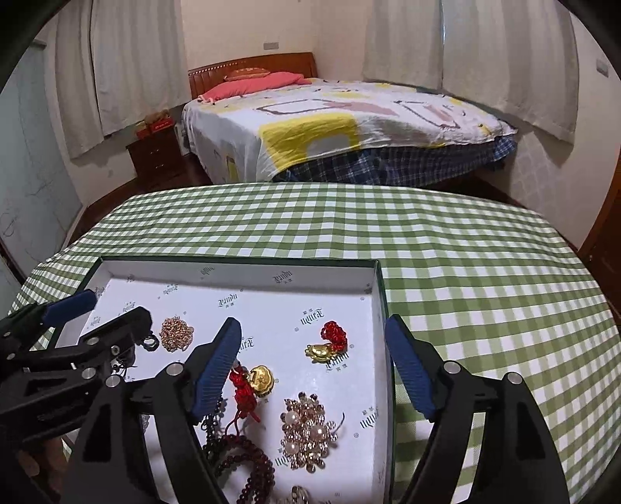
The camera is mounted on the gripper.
1. ok so the spot at (384, 173) and the spot at (466, 125), which one is further away from the camera in this shot
the spot at (466, 125)
2. From the camera's point of view, is the spot at (149, 175) or the spot at (221, 209) farther away?
the spot at (149, 175)
3. Checking: how far is the spot at (384, 173) from the spot at (221, 209) in mm?
roughly 390 mm
4. what is distance of the spot at (368, 135) to the camera
Report lengths in mm.
roughly 469 mm
